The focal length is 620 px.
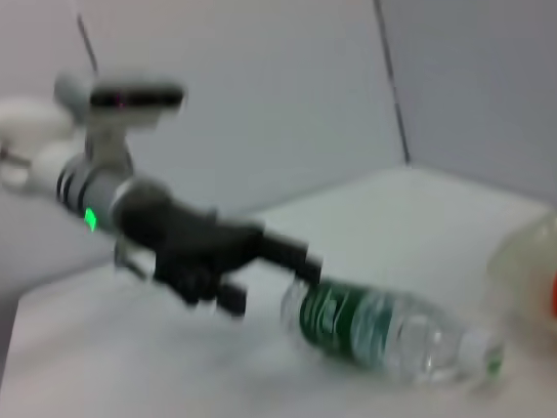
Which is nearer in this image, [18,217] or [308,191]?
[18,217]

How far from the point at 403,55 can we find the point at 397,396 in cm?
56.6

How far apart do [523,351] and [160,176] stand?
1.844 ft

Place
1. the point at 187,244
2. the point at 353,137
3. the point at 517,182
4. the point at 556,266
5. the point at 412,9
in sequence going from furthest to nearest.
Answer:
the point at 353,137, the point at 412,9, the point at 517,182, the point at 556,266, the point at 187,244

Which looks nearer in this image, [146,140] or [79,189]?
[79,189]

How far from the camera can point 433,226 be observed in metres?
0.696

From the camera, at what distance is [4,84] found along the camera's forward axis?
30.68 inches

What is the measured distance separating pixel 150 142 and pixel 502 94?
0.452 metres

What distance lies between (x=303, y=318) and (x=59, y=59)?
507mm

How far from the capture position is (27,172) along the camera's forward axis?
1.784 feet

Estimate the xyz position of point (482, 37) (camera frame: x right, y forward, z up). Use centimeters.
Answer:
(22.7, 69.5, 19.1)

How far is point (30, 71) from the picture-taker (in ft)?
2.574

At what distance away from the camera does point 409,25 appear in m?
0.829

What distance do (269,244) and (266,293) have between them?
19.2 centimetres

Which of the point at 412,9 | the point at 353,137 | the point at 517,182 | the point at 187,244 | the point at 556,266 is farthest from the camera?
the point at 353,137

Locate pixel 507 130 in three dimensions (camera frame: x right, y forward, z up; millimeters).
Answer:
(259, 705, 89)

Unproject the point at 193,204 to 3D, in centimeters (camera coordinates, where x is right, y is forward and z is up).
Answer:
(-12.2, 88.5, 0.7)

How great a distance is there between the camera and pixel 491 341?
0.392m

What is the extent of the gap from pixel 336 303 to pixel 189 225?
123 millimetres

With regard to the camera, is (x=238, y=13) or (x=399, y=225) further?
(x=238, y=13)

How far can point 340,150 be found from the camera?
0.925 meters

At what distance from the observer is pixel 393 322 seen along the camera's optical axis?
42.9cm

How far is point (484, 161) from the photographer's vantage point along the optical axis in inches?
30.10
